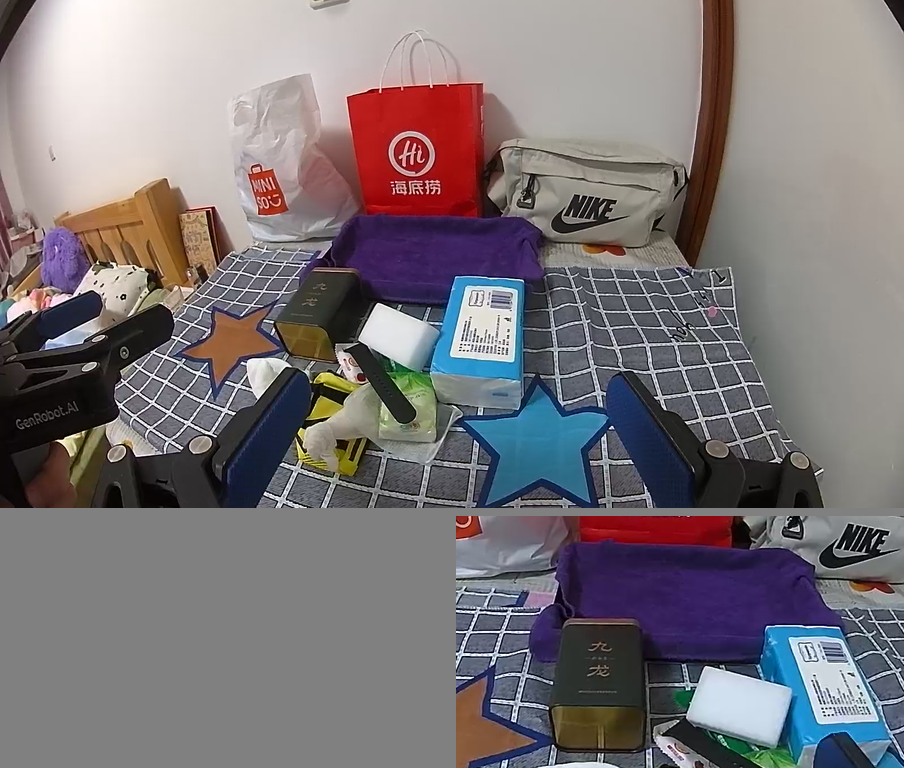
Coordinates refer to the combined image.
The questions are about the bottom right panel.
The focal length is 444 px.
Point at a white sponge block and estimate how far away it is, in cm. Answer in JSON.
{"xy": [739, 706], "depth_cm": 35.4}
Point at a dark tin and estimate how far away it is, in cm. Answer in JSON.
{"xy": [599, 686], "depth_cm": 36.7}
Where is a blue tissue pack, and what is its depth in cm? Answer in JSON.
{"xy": [825, 686], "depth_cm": 37.6}
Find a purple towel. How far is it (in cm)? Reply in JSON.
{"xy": [689, 593], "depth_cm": 59.8}
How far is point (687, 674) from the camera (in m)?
0.470
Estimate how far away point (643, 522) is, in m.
0.632
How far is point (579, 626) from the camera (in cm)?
43.6
